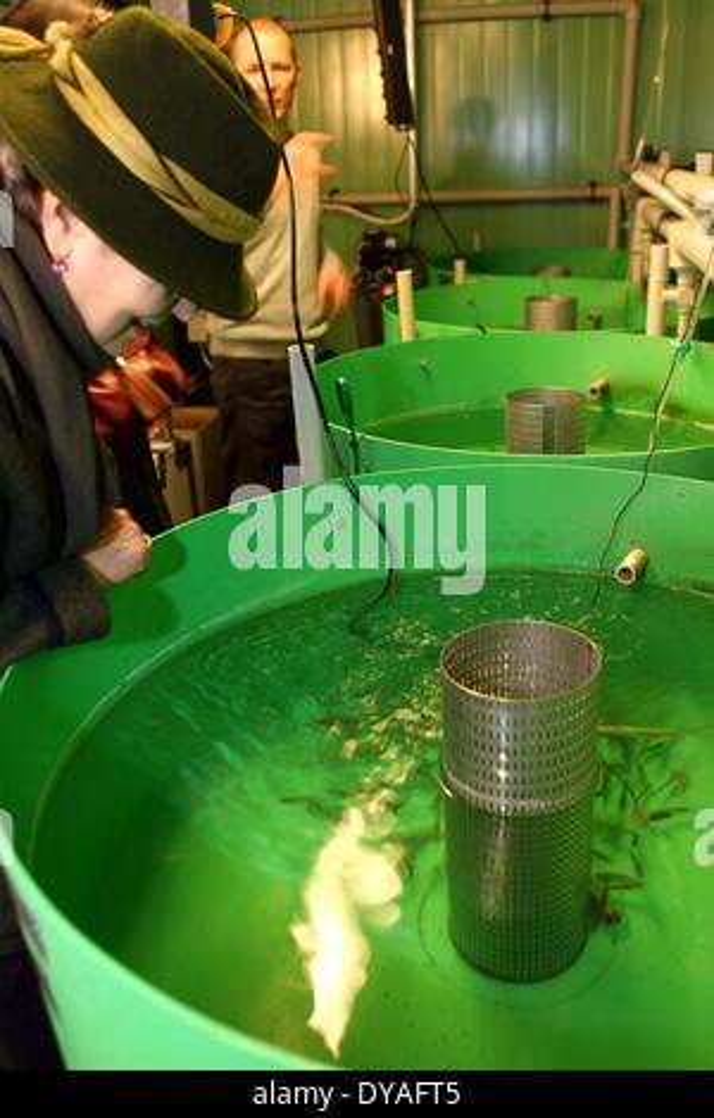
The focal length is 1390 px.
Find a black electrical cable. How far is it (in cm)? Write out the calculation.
Location: (303, 346)
Edge pixels: (241, 13), (379, 598)
Apparent span = sqrt((379 - 241)^2 + (598 - 13)^2) = 601 px
Real span ≈ 116.5 cm
Distance from the camera = focal length * real span / apparent span = 1390 * 116.5 / 601 = 269.4 cm
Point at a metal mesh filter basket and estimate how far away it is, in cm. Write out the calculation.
Location: (517, 793)
Edge pixels: (517, 978), (522, 622)
Apparent span = sqrt((522 - 517)^2 + (978 - 622)^2) = 356 px
Real span ≈ 47.9 cm
Distance from the camera = focal length * real span / apparent span = 1390 * 47.9 / 356 = 187.0 cm
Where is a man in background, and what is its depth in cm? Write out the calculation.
Location: (272, 277)
Edge pixels: (258, 481), (291, 39)
Apparent span = sqrt((291 - 258)^2 + (481 - 39)^2) = 443 px
Real span ≈ 129.6 cm
Distance from the camera = focal length * real span / apparent span = 1390 * 129.6 / 443 = 406.6 cm
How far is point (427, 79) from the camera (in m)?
5.758
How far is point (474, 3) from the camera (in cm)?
553.1
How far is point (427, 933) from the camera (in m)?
1.959
